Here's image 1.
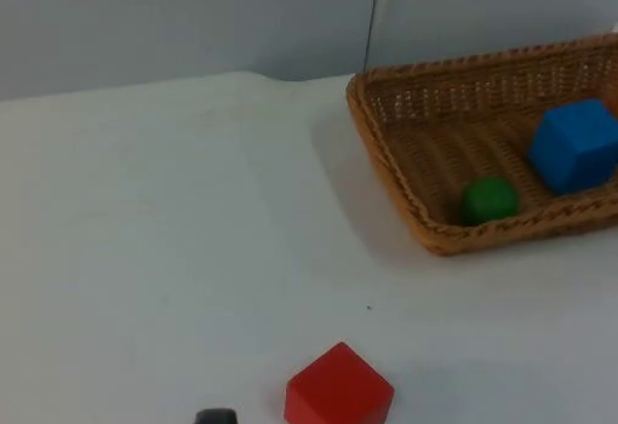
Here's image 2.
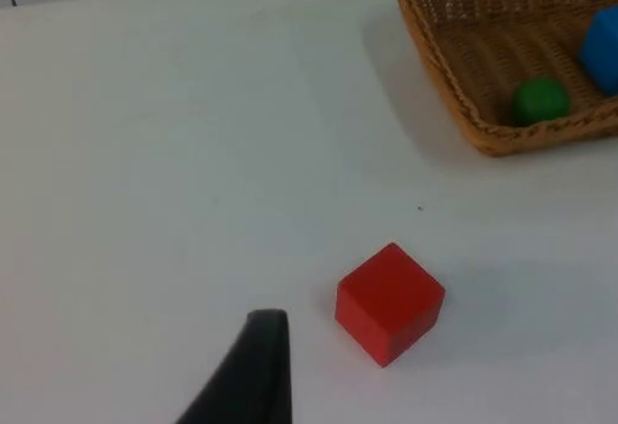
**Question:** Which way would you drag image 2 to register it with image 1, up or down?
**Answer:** down

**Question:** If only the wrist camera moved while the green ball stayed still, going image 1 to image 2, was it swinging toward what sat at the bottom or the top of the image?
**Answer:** the bottom

